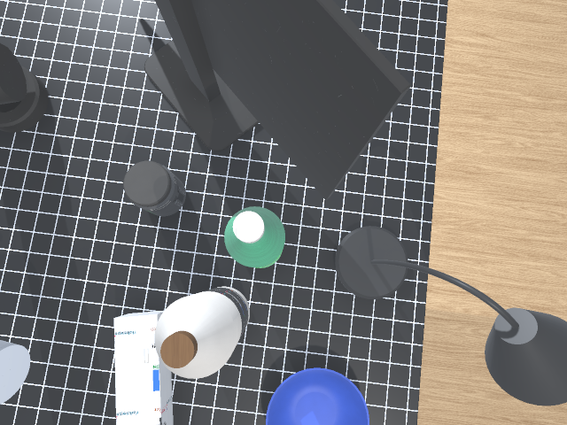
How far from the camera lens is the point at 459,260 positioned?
1437 mm

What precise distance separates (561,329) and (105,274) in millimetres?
644

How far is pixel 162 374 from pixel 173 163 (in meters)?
0.34

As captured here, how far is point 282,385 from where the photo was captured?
1.997ft

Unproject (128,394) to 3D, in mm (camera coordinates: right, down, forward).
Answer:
(-226, 266, 580)

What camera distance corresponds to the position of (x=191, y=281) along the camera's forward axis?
0.67 metres

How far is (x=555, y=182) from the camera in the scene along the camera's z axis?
4.873 ft

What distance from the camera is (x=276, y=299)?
2.186ft

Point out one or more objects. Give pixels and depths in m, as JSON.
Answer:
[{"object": "bottle", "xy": [201, 331], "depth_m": 0.387}, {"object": "monitor", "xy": [277, 79], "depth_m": 0.403}, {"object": "jar", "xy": [154, 189], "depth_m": 0.586}]

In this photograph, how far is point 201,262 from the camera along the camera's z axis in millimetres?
673

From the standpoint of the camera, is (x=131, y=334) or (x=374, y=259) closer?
(x=131, y=334)

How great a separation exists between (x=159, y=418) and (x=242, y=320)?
0.690 feet

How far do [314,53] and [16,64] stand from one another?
1.918 ft

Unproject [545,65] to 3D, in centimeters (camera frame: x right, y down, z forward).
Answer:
(102.3, -57.6, 155.3)

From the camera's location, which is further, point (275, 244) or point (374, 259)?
point (374, 259)

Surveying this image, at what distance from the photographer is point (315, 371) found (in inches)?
24.45

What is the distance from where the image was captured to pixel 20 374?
0.53 m
